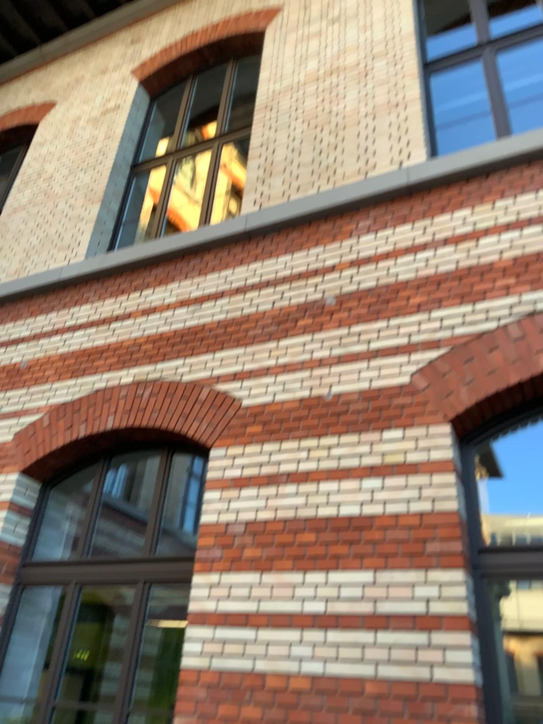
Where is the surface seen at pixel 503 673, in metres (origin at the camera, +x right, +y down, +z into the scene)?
(1.05, 1.43, 2.68)

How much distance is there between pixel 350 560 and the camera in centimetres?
316

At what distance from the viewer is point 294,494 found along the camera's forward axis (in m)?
3.49

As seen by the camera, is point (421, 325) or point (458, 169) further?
point (458, 169)

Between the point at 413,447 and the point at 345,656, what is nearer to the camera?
the point at 345,656

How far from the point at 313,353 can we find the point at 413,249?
988 mm

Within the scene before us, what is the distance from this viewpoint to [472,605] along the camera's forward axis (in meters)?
2.82

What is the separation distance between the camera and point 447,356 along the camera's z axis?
3525 mm

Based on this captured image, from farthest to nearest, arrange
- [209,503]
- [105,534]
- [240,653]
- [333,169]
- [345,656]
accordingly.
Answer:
[333,169], [105,534], [209,503], [240,653], [345,656]

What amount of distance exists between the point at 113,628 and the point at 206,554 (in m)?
0.95

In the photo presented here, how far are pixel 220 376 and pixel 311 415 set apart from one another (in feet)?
2.66

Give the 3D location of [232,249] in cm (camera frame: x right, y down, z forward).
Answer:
(-31, -86, 485)

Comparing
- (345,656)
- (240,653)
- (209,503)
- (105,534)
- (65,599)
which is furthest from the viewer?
(105,534)

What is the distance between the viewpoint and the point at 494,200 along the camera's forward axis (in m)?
3.93

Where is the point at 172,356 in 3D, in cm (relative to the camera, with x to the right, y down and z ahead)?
(-74, 1, 451)

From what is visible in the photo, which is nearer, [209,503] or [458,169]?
[209,503]

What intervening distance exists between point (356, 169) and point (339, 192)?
39 centimetres

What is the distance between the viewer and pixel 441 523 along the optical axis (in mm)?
3102

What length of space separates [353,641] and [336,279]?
233 cm

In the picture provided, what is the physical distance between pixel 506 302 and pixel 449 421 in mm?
828

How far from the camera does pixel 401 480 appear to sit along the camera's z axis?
328 centimetres

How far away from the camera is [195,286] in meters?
4.83

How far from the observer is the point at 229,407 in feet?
13.2
